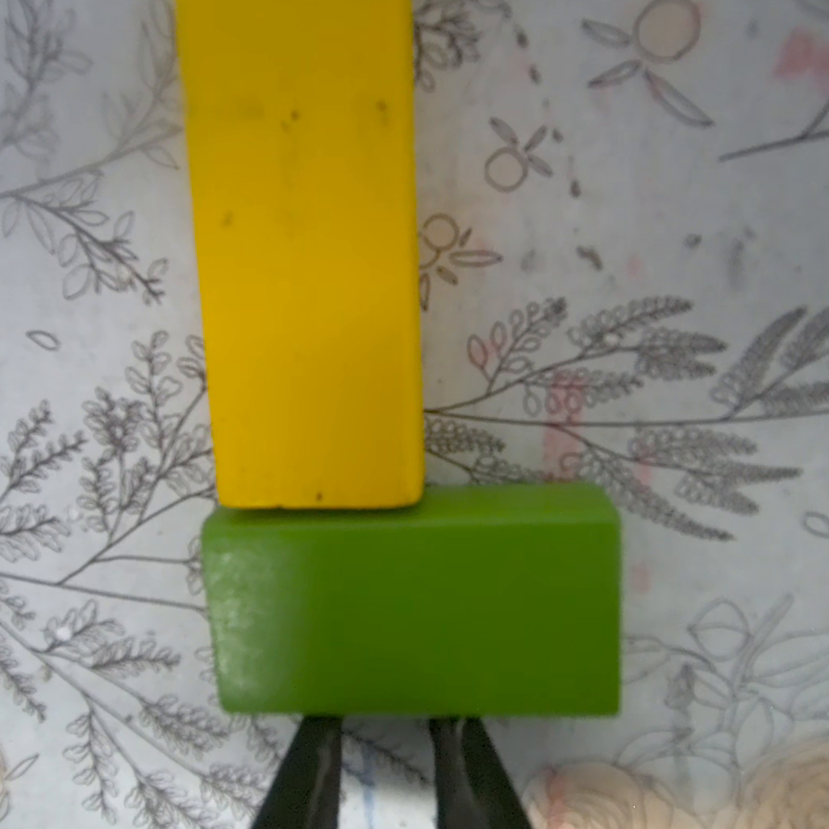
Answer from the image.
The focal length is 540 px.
Q: how wide is the green block seen at (446,607), more than 16 mm?
A: yes
Q: Report the longest visible dimension of the green block seen at (446,607).
A: 58 mm
Q: How much distance separates the camera from the green block seen at (446,607)?
A: 77 mm
